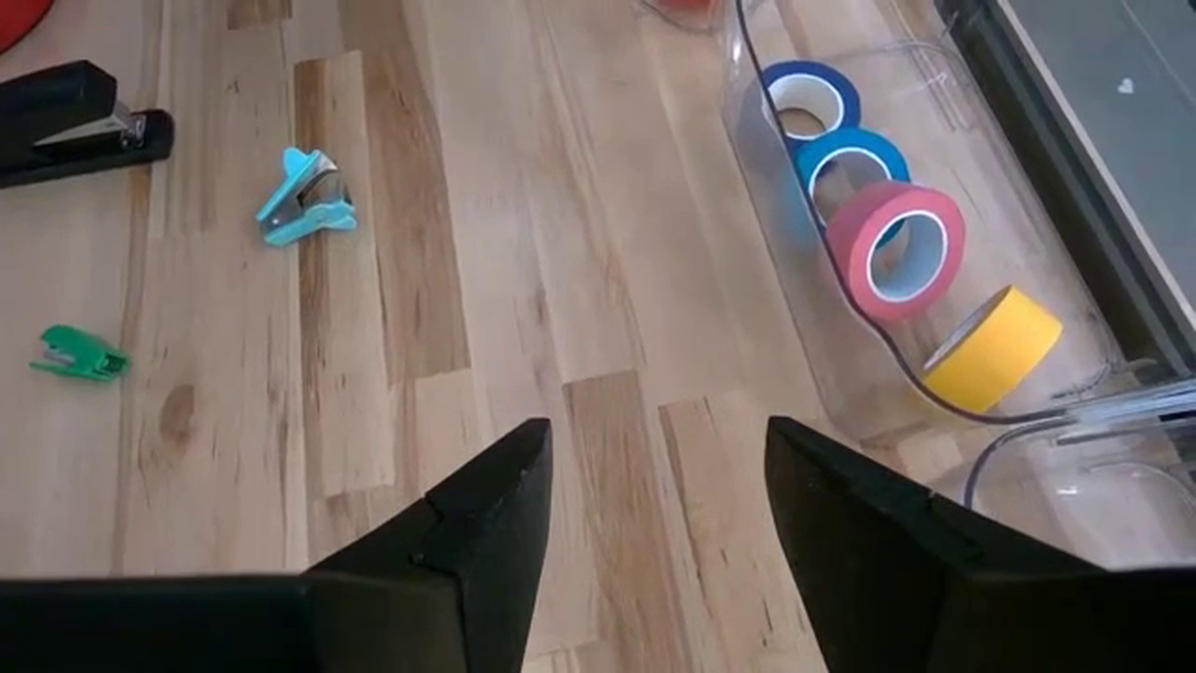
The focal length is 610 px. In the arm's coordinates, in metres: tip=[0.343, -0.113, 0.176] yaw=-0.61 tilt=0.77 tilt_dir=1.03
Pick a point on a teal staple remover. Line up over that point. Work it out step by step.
Teal staple remover: pixel (309, 206)
Where the gripper would land: (656, 539)
Offset right in the picture ≈ -0.185 m
Offset up in the picture ≈ 0.172 m
Picture right, in the arm's axes = (cos(yaw), sin(yaw)) = (cos(-0.61), sin(-0.61)) = (0.820, -0.573)
Picture up, in the arm's axes = (-sin(yaw), cos(yaw)) = (0.573, 0.820)
Move = offset right × picture right + offset up × picture up = -0.185 × (0.820, -0.573) + 0.172 × (0.573, 0.820) = (-0.053, 0.247) m
Target = tip + move = (0.343, -0.113) + (-0.053, 0.247) = (0.290, 0.134) m
Length of the move = √((-0.053)² + 0.247²) = 0.253 m
Lined up already (within 0.02 m)? 0.253 ≥ 0.02, so no
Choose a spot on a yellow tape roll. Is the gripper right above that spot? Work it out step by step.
Yellow tape roll: pixel (995, 348)
Where the gripper would land: (656, 539)
Offset right in the picture ≈ 0.136 m
Offset up in the picture ≈ 0.066 m
Picture right, in the arm's axes = (cos(yaw), sin(yaw)) = (cos(-0.61), sin(-0.61)) = (0.820, -0.573)
Picture up, in the arm's axes = (-sin(yaw), cos(yaw)) = (0.573, 0.820)
Move = offset right × picture right + offset up × picture up = 0.136 × (0.820, -0.573) + 0.066 × (0.573, 0.820) = (0.149, -0.024) m
Target = tip + move = (0.343, -0.113) + (0.149, -0.024) = (0.492, -0.137) m
Length of the move = √(0.149² + (-0.024)²) = 0.151 m
Lined up (within 0.02 m)? 0.151 ≥ 0.02, so no
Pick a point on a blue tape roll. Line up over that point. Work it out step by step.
Blue tape roll: pixel (849, 141)
Where the gripper would land: (656, 539)
Offset right in the picture ≈ 0.097 m
Offset up in the picture ≈ 0.177 m
Picture right, in the arm's axes = (cos(yaw), sin(yaw)) = (cos(-0.61), sin(-0.61)) = (0.820, -0.573)
Picture up, in the arm's axes = (-sin(yaw), cos(yaw)) = (0.573, 0.820)
Move = offset right × picture right + offset up × picture up = 0.097 × (0.820, -0.573) + 0.177 × (0.573, 0.820) = (0.181, 0.090) m
Target = tip + move = (0.343, -0.113) + (0.181, 0.090) = (0.524, -0.023) m
Length of the move = √(0.181² + 0.090²) = 0.202 m
Lined up already (within 0.02 m)? 0.202 ≥ 0.02, so no
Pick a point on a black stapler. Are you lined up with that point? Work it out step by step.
Black stapler: pixel (71, 133)
Where the gripper would land: (656, 539)
Offset right in the picture ≈ -0.330 m
Offset up in the picture ≈ 0.219 m
Picture right, in the arm's axes = (cos(yaw), sin(yaw)) = (cos(-0.61), sin(-0.61)) = (0.820, -0.573)
Picture up, in the arm's axes = (-sin(yaw), cos(yaw)) = (0.573, 0.820)
Move = offset right × picture right + offset up × picture up = -0.330 × (0.820, -0.573) + 0.219 × (0.573, 0.820) = (-0.145, 0.369) m
Target = tip + move = (0.343, -0.113) + (-0.145, 0.369) = (0.198, 0.256) m
Length of the move = √((-0.145)² + 0.369²) = 0.396 m
Lined up (within 0.02 m)? 0.396 ≥ 0.02, so no
